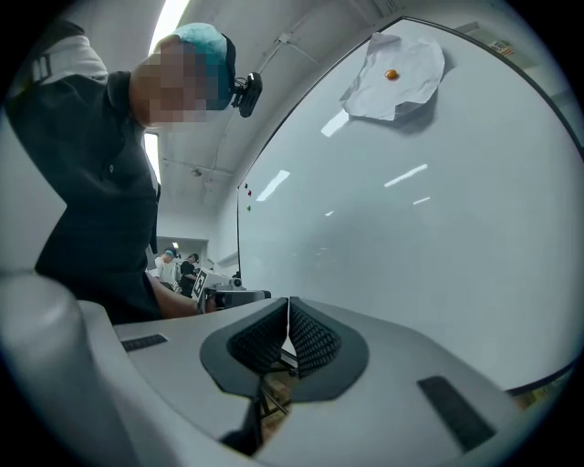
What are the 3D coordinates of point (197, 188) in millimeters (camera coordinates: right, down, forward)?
(-1996, -920, 2497)

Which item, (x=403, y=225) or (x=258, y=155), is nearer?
(x=403, y=225)

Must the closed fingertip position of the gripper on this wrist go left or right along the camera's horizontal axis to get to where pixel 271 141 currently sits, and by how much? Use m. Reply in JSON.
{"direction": "left", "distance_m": 0.085}

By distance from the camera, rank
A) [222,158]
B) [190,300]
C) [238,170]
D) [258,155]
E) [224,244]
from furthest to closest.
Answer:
[224,244] > [238,170] > [222,158] > [258,155] > [190,300]

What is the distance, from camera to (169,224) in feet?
8.435

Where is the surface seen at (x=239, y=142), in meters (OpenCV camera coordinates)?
(-0.783, -1.324, 1.760)

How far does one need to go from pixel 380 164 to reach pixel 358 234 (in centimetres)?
13.7

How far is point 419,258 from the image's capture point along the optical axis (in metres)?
0.162

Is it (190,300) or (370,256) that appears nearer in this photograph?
(370,256)

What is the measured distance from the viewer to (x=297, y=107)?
0.408 meters

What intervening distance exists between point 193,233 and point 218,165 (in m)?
1.814

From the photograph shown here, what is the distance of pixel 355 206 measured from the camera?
0.822 ft

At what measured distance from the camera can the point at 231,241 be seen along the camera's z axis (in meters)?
2.172

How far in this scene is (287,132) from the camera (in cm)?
44.4

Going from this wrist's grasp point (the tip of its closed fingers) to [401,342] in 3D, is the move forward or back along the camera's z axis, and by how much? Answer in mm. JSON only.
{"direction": "back", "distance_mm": 62}

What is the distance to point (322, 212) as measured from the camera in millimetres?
314

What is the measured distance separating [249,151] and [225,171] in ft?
2.248

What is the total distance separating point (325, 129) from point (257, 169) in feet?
1.354

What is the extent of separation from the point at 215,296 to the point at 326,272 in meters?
0.232

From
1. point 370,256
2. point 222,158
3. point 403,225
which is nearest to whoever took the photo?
point 403,225

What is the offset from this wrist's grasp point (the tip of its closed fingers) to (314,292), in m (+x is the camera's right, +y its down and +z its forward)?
(0.061, 0.096, 0.215)

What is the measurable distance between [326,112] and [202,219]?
361.9cm

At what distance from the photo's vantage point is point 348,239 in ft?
0.854

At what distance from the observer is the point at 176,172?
1930mm

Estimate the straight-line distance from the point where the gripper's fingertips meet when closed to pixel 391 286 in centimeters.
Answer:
19.4

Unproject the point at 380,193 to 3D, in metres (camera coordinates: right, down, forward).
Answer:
(0.154, -0.067, 0.213)
